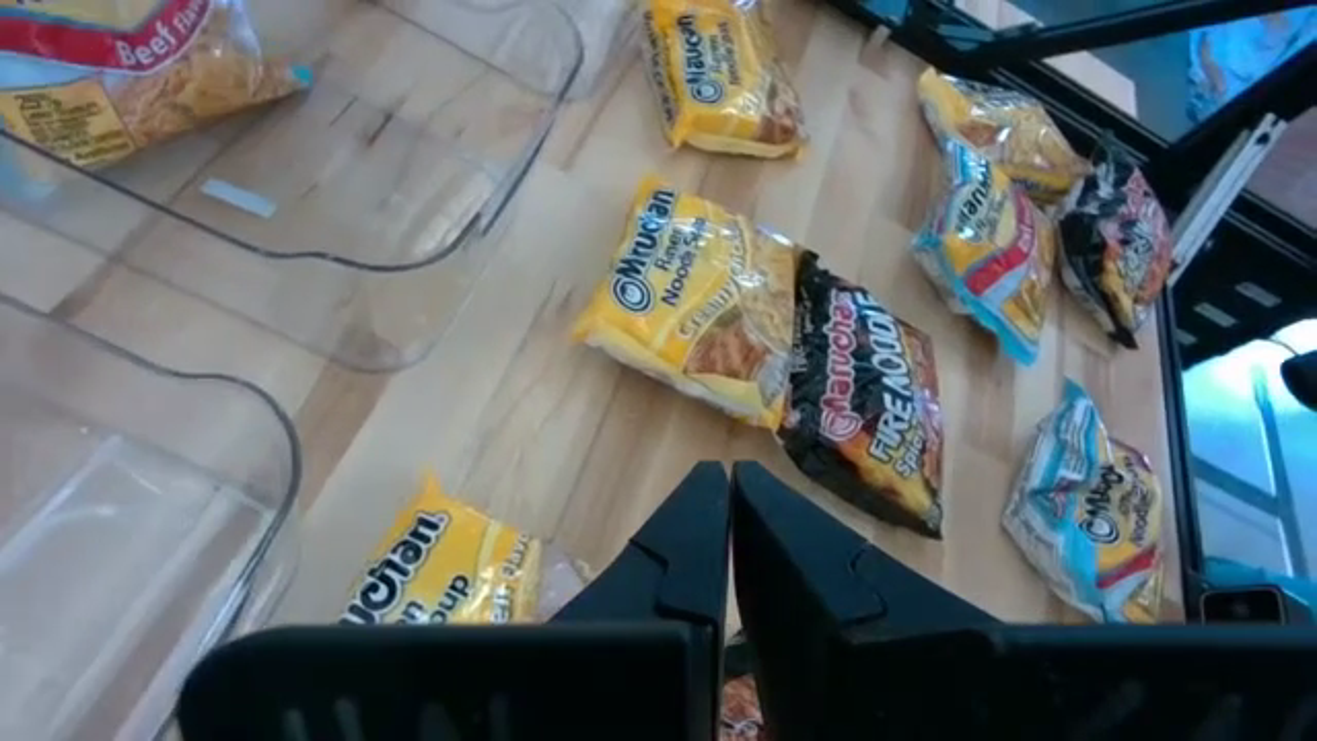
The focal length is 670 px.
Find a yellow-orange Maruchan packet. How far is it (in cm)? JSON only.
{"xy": [729, 101], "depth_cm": 42.6}
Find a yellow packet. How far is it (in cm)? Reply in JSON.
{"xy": [984, 114], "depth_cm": 54.2}
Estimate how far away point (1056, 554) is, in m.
0.360
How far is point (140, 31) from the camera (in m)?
0.281
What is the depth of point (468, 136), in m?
0.388
